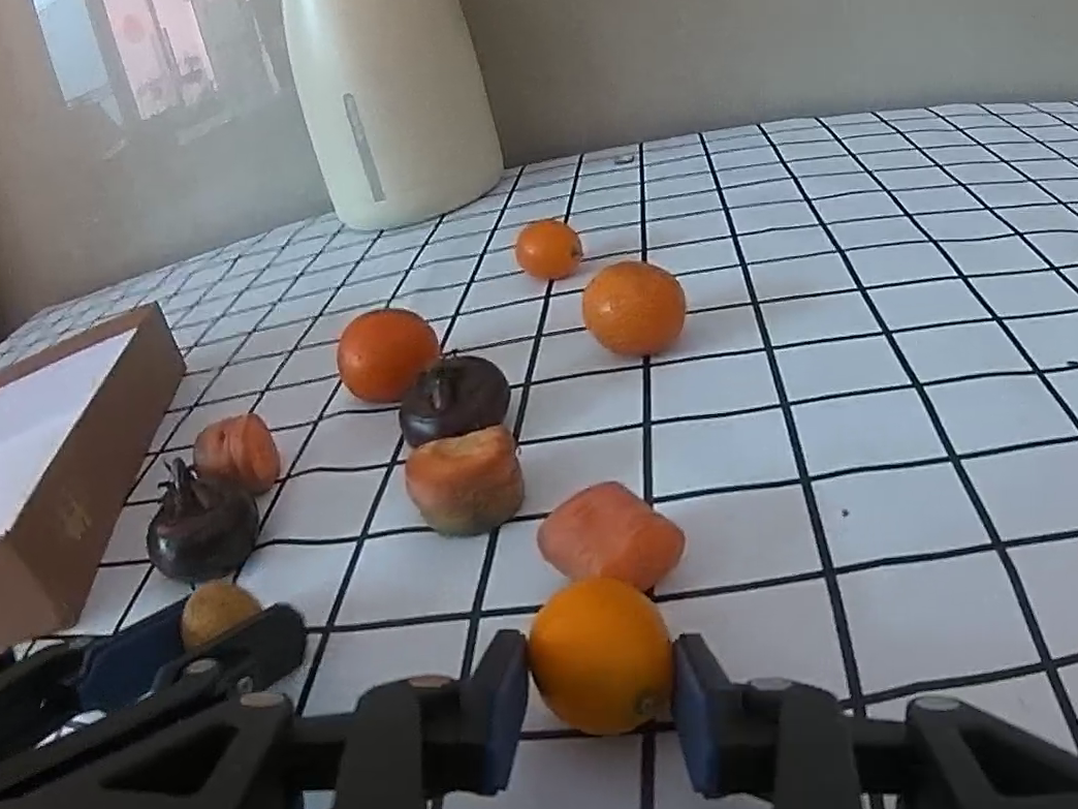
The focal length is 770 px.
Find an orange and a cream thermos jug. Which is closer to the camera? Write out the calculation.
Orange: at (598, 645), depth ~ 13.5 cm
Cream thermos jug: at (386, 67), depth ~ 44.5 cm
Depths: 13.5 < 44.5
Closer: orange
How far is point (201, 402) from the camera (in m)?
0.362
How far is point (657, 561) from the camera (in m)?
0.187
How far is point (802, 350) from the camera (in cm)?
27.8
